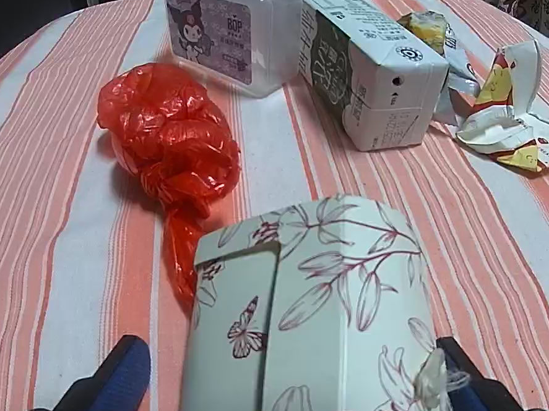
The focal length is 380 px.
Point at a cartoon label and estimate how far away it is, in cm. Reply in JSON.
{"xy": [210, 30], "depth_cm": 18.1}
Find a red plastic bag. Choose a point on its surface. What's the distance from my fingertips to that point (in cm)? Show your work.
Where the fingertips would meet: at (281, 331), depth ~ 13.1 cm
Red plastic bag: at (172, 139), depth ~ 12.6 cm
Ahead = object depth - fingertip depth = 12.6 - 13.1 = -0.5 cm
Right of the fingertips ~ -3.8 cm
Down from the fingertips ~ -6.8 cm
Distance = sqrt(ahead**2 + right**2 + down**2) = sqrt((-0.5)**2 + (-3.8)**2 + (-6.8)**2) = 7.8 cm
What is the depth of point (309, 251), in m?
0.08
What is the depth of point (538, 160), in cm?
16.0
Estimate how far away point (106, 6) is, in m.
0.30
